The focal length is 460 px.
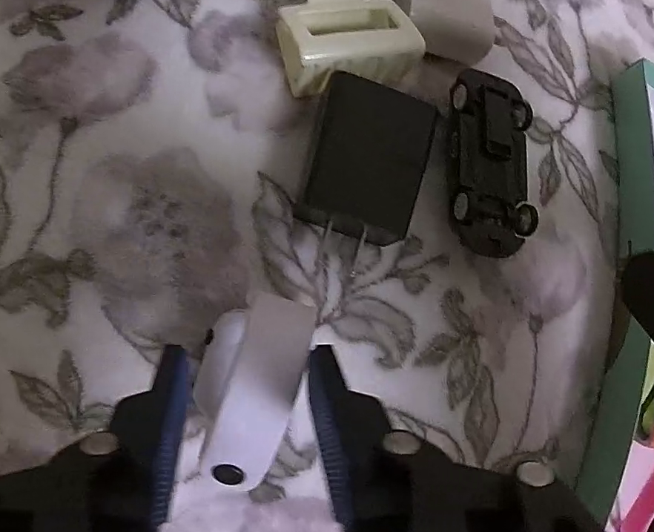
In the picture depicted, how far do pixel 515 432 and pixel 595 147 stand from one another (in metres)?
0.147

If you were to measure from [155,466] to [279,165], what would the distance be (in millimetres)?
122

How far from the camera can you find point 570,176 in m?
0.200

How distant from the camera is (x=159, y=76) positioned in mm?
163

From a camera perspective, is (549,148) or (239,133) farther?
(549,148)

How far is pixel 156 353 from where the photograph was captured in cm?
15.1

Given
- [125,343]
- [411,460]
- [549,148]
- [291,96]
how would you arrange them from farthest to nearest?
1. [549,148]
2. [291,96]
3. [125,343]
4. [411,460]

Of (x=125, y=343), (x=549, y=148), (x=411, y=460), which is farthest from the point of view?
(x=549, y=148)

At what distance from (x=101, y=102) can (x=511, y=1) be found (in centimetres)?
21.6

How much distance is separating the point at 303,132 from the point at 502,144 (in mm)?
78

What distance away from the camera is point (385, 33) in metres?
0.153

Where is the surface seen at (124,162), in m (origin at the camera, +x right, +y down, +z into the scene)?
(-0.075, -0.039, 0.156)

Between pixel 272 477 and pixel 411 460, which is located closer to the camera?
pixel 411 460

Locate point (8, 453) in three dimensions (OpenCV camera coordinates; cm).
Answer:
(-11.7, 7.5, 13.2)

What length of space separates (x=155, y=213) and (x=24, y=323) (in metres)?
0.066

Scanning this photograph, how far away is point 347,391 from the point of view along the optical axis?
10.0 cm

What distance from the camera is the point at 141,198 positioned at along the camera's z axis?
15.6 cm

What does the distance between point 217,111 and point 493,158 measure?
0.108 m

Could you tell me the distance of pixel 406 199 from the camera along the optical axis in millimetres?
150

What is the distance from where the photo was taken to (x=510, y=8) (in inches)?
8.13

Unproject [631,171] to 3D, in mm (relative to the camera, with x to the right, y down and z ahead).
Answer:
(162, -45, 196)

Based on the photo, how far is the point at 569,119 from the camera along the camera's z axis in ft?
0.672

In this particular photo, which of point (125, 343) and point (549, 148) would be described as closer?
point (125, 343)
